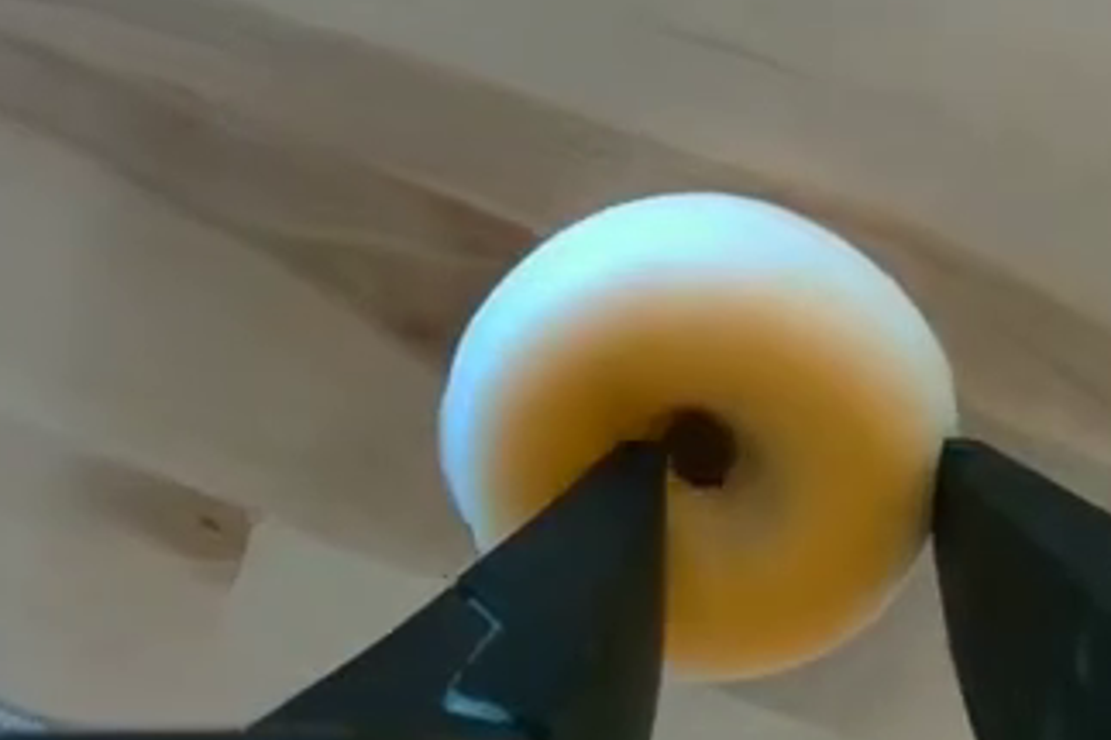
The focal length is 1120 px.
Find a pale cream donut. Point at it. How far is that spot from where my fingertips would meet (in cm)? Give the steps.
Where the fingertips would meet: pixel (823, 506), depth ≈ 10.9 cm
Pale cream donut: pixel (696, 311), depth ≈ 10.7 cm
Forward = object depth - fingertip depth = 10.7 - 10.9 = -0.2 cm
Right of the fingertips ≈ -1.2 cm
Down from the fingertips ≈ -1.9 cm
Distance = √(forward² + right² + down²) = √((-0.2)² + (-1.2)² + (-1.9)²) = 2.3 cm
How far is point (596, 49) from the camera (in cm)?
11.2
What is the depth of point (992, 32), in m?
0.110
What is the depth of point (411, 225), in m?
0.119
